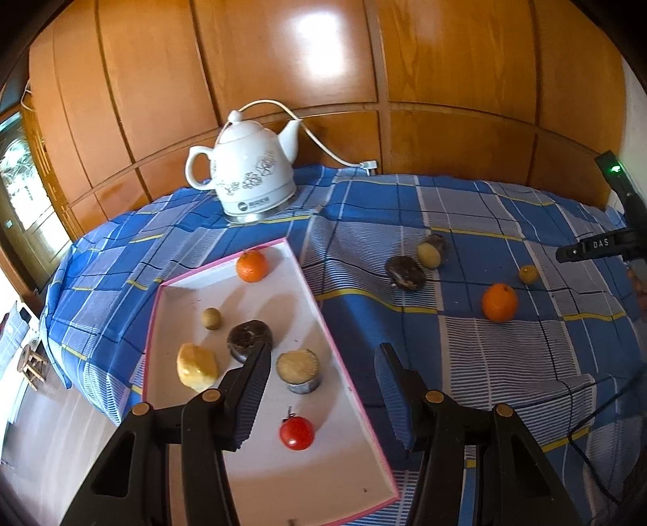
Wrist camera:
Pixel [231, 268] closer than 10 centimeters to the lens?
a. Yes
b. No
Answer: b. No
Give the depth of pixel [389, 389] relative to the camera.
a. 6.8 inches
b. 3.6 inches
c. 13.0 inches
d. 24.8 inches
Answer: b. 3.6 inches
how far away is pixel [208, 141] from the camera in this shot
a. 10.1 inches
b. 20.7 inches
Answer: b. 20.7 inches
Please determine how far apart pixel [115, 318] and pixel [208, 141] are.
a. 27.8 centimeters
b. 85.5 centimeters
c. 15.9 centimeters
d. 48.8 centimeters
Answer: d. 48.8 centimeters
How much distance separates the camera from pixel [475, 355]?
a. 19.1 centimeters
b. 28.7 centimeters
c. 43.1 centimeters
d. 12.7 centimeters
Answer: a. 19.1 centimeters
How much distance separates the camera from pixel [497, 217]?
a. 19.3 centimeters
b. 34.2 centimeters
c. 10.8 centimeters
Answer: b. 34.2 centimeters
